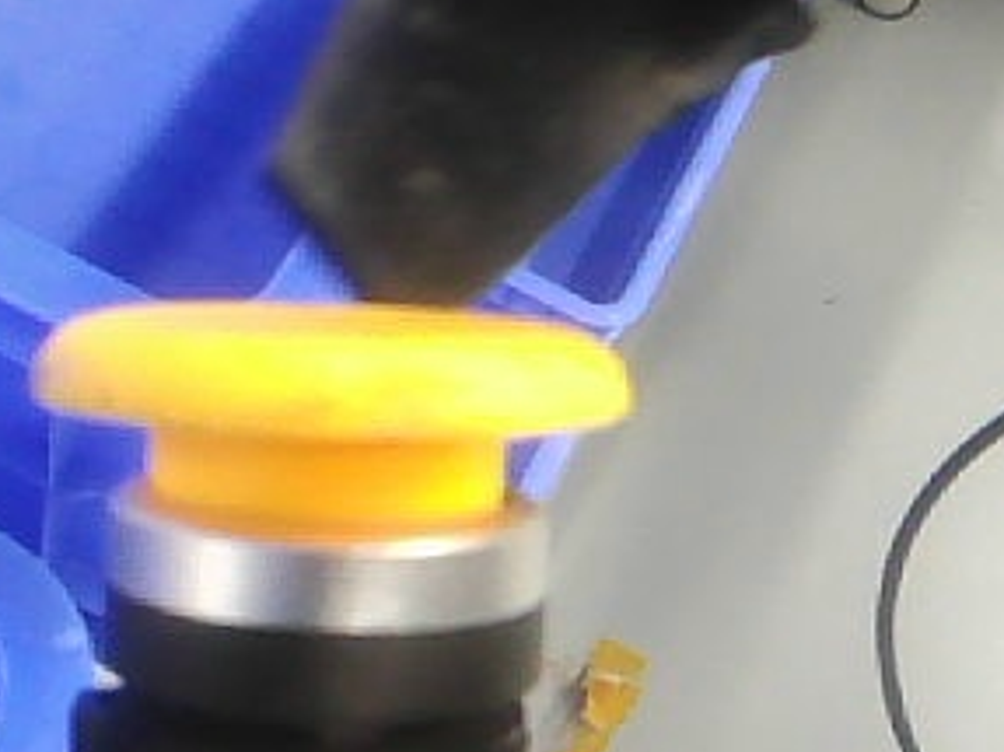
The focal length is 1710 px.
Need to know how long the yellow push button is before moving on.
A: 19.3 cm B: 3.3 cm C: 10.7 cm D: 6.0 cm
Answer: B
